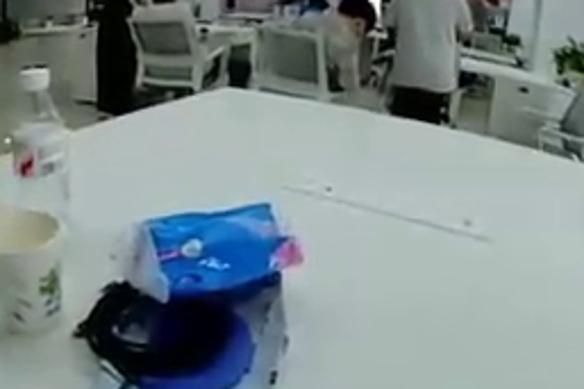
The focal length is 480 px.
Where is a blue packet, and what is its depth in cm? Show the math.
Location: (228, 251)
Edge pixels: (135, 263), (297, 241)
Apparent size = sqrt((297 - 135)**2 + (263 - 241)**2) = 163 px
Physical size ~ 13.4 cm
Depth = focal length * physical size / apparent size = 480 * 13.4 / 163 = 39.5 cm
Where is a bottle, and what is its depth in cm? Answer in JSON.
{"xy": [39, 137], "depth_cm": 47.0}
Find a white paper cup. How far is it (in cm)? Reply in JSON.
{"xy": [26, 290], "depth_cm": 33.4}
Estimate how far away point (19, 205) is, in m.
0.573
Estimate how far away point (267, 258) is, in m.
0.375
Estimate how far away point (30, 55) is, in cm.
487.8
